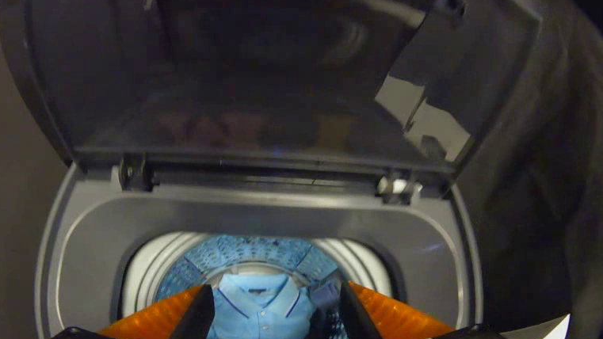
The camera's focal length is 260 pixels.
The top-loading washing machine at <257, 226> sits 232 mm from the camera.
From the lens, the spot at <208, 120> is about 177 mm away.
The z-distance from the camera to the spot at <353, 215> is 223 mm.
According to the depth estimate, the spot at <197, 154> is 198 mm from the camera.
